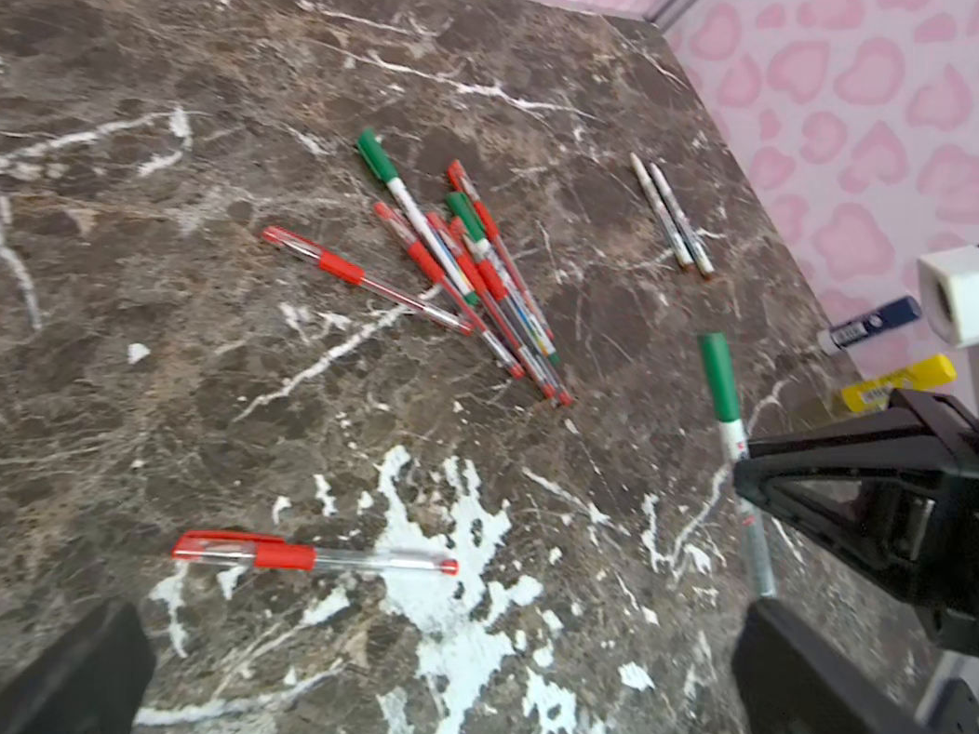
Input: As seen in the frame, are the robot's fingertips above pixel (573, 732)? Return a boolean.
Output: True
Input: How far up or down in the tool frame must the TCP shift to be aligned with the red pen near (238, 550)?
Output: Down by 0.148 m
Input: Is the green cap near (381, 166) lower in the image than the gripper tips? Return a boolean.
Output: False
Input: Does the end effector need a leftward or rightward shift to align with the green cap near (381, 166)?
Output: Left
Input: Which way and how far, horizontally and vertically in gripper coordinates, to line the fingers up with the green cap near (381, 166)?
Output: Left by 0.034 m; down by 0.048 m
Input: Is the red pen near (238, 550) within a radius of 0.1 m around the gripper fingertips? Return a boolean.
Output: False
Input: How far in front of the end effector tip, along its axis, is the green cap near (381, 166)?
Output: Around 0.372 m
